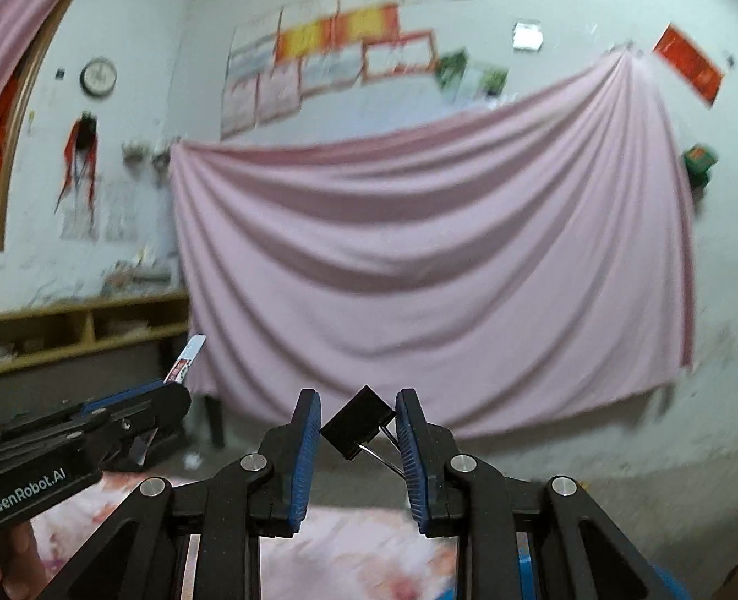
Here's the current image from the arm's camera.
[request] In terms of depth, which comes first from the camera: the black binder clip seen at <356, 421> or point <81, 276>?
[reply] The black binder clip seen at <356, 421> is the nearer one.
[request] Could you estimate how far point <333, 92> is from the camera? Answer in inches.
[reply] About 42.5 in.
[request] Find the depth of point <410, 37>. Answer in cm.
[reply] It's 97.2 cm away.
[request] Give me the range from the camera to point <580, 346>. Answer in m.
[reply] 0.829 m, roughly.
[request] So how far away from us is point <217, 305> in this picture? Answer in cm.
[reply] Depth: 113.2 cm.
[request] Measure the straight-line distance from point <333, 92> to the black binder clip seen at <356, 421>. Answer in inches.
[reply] That's roughly 49.5 in.
